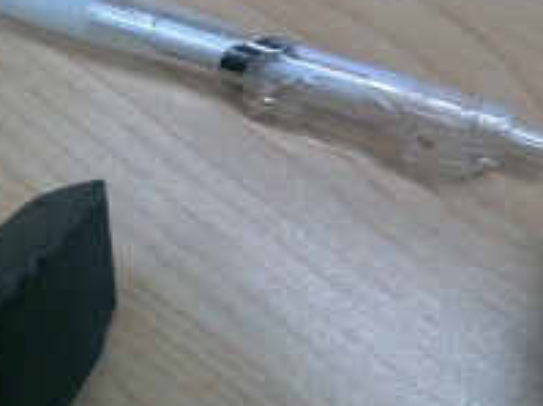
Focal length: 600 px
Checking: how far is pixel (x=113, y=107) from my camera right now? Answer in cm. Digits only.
12.3

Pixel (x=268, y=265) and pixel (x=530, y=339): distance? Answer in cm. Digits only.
4.6

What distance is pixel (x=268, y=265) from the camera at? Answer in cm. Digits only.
10.6

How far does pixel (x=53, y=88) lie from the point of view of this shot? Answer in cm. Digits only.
12.5

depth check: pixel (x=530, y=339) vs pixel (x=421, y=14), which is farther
pixel (x=421, y=14)

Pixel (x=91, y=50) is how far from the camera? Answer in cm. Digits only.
13.0

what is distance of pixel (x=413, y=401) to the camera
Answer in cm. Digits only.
9.5

